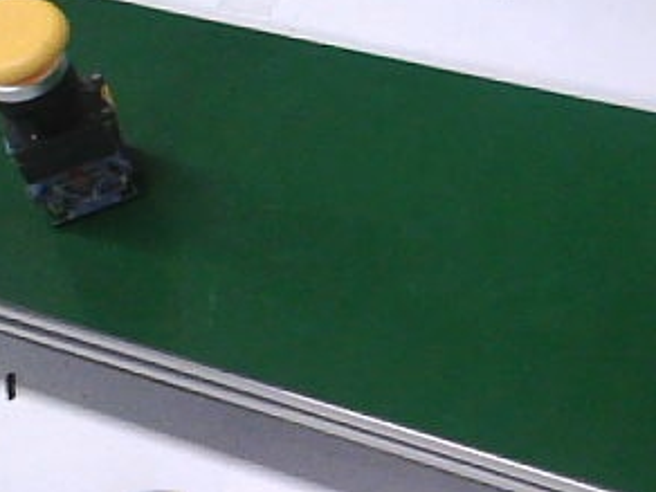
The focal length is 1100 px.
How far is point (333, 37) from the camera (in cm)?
54.5
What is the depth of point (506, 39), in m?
0.530
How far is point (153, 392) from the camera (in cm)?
41.2
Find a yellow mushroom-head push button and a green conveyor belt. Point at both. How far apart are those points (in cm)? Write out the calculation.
Yellow mushroom-head push button: pixel (5, 46), depth ≈ 33.1 cm
Green conveyor belt: pixel (630, 302), depth ≈ 35.3 cm
Difference across the image ≈ 20.5 cm
Depth difference = 35.3 − 33.1 = 2.2 cm
Total distance = √(difference across the image² + depth difference²) = √(20.5² + 2.2²) = 20.6 cm
